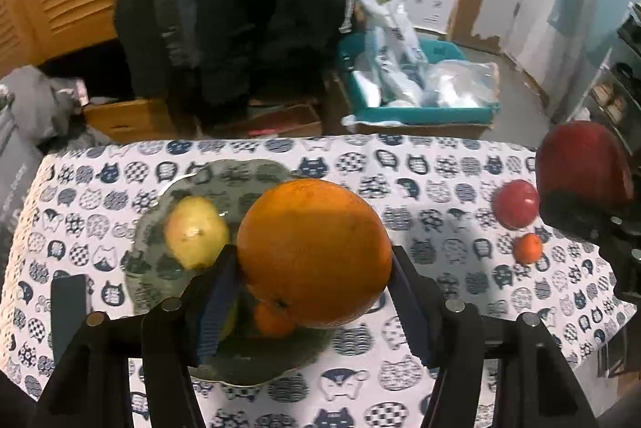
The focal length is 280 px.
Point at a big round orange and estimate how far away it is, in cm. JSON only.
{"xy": [313, 252], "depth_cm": 8.8}
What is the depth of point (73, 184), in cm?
32.3
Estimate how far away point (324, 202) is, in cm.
9.6
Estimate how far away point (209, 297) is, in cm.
7.5
